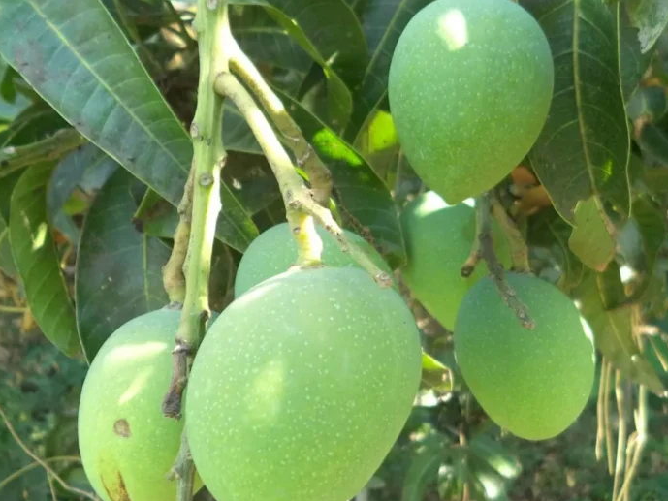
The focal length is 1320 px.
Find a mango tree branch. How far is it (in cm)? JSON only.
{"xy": [294, 187], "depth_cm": 42.8}
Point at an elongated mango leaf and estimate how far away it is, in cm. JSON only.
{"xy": [95, 77], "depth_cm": 50.8}
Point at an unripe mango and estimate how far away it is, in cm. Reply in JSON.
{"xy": [301, 394], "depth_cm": 40.8}
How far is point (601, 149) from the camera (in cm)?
51.5
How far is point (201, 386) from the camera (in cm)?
41.3
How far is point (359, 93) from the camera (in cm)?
62.3
